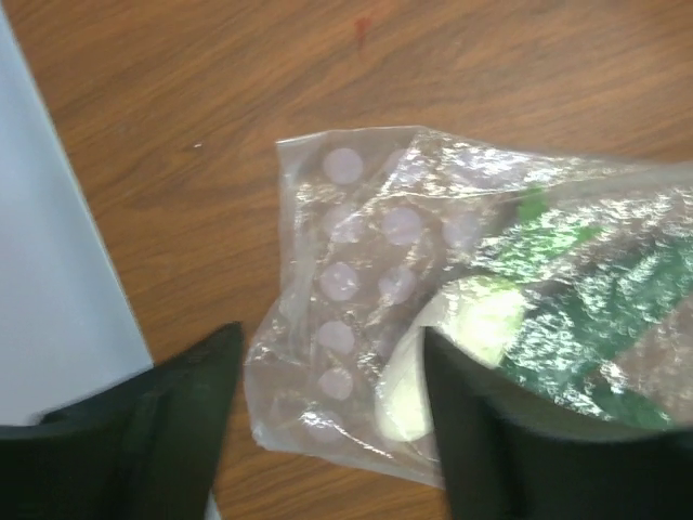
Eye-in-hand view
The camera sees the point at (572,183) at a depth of 10.7 inches.
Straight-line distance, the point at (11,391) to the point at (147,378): 9.2 inches.
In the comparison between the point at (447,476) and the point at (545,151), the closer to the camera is the point at (447,476).
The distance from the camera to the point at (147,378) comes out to 3.7 inches.
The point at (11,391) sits 10.0 inches from the camera.
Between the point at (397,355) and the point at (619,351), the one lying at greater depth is the point at (397,355).
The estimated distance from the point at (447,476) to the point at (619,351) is 7.8 inches.
